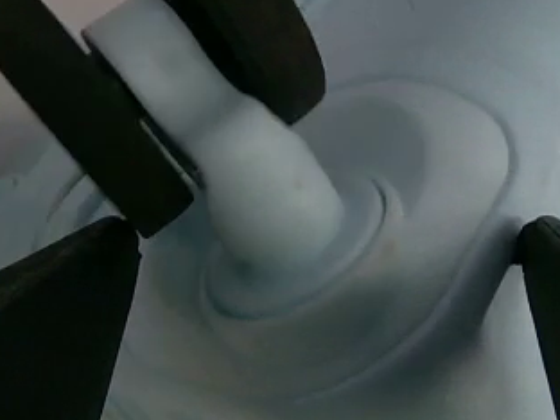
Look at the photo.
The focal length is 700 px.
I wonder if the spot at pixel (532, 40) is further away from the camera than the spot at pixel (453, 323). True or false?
True
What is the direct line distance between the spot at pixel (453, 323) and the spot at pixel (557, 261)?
Somewhere around 1.0 inches.
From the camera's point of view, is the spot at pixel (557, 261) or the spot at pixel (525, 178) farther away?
The spot at pixel (525, 178) is the more distant one.
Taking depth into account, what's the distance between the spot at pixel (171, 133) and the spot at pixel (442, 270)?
That's roughly 2.3 inches.
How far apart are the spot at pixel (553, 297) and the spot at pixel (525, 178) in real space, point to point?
Approximately 1.5 inches.
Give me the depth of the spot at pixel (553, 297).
Its depth is about 4.8 inches.
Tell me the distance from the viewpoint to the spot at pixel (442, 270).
It's about 5.4 inches away.
